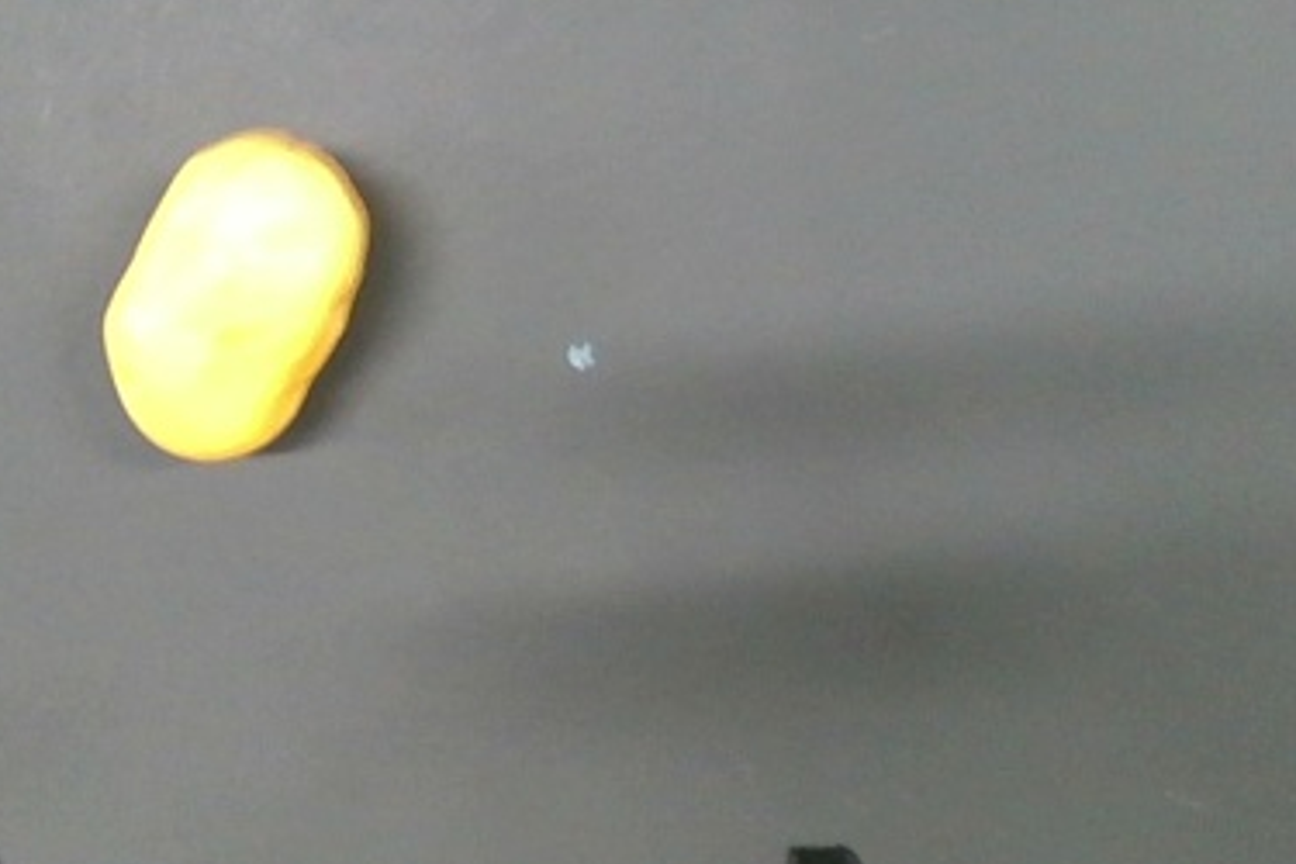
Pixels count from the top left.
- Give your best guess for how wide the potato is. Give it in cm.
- 5.8 cm or so.
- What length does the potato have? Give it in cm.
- Estimated 9.2 cm.
